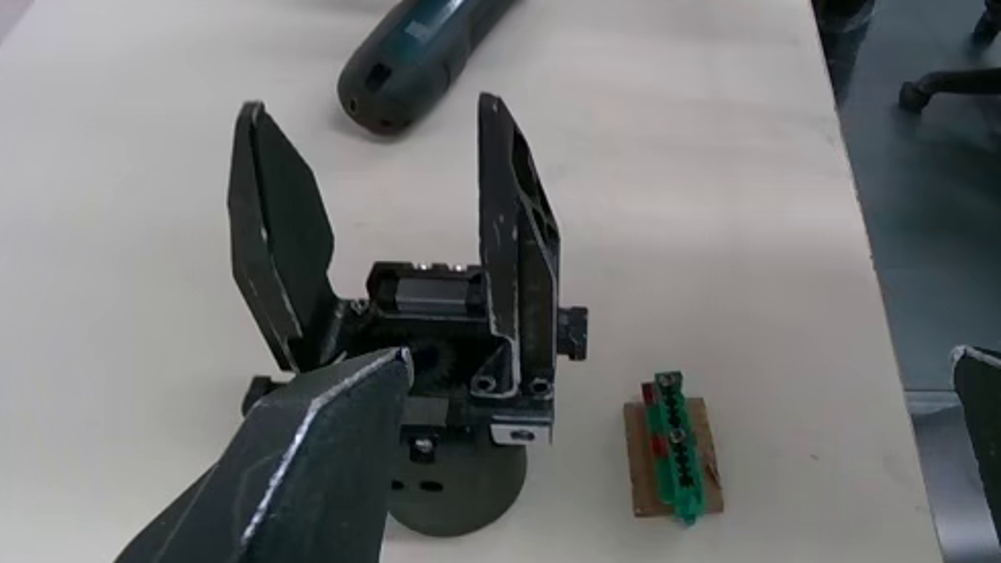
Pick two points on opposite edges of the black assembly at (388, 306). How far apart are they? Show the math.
Actual size ≈ 7.0 cm
Edges: (272, 349), (559, 245)
Size in pixels = sqrt((559 - 272)^2 + (349 - 245)^2) = 305 px
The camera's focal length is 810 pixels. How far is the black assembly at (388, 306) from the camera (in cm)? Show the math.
Depth = focal length * actual size / size in pixels = 810 * 7.0 / 305 = 18.6 cm
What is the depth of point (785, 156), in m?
0.345
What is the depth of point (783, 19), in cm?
40.6
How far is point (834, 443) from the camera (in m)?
0.260
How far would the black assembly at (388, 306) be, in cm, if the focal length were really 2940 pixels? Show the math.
Depth = focal length * actual size / size in pixels = 2940 * 7.0 / 305 = 67.5 cm
